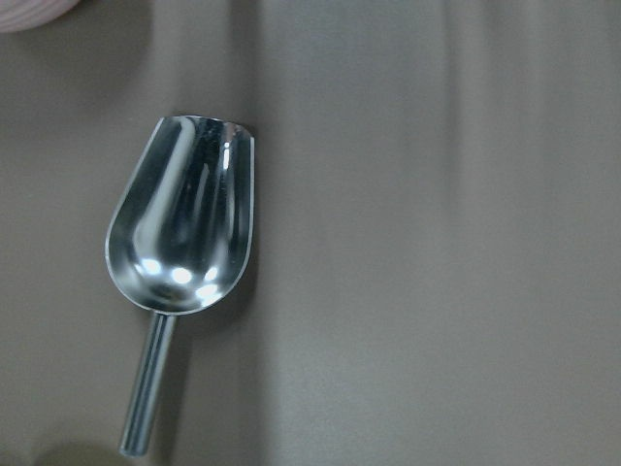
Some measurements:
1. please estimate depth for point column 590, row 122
The distance from the camera to point column 590, row 122 is 33.6 centimeters.
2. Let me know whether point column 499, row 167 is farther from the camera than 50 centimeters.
No.
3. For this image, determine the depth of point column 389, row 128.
The distance between the camera and point column 389, row 128 comes out to 33.9 centimeters.
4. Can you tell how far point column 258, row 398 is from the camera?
In camera coordinates, point column 258, row 398 has a depth of 34.3 centimeters.
